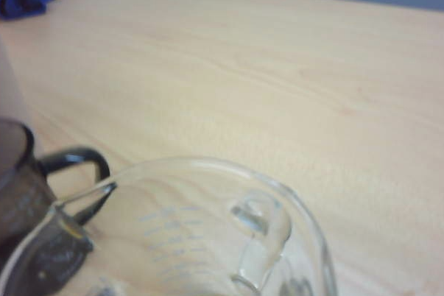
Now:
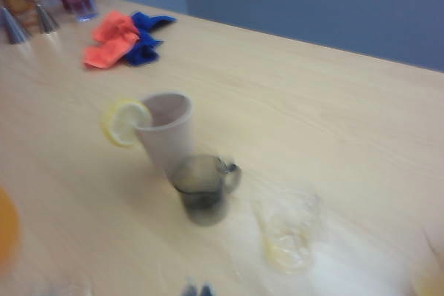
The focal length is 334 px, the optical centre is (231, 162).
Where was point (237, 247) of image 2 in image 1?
out of view
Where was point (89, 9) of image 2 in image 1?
out of view
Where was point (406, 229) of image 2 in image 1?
out of view
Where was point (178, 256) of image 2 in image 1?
out of view
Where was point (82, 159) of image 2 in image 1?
out of view
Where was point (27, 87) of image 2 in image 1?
out of view
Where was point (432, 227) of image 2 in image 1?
out of view
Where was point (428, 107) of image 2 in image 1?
out of view
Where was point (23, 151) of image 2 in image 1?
out of view
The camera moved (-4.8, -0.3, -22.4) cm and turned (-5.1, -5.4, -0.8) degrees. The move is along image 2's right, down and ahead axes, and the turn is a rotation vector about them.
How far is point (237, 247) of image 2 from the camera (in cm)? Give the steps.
Match in image 1: out of view, so can't triangulate
Depth ~ 33.5 cm
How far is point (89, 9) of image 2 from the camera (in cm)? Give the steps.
Match in image 1: out of view, so can't triangulate
Depth ~ 83.4 cm
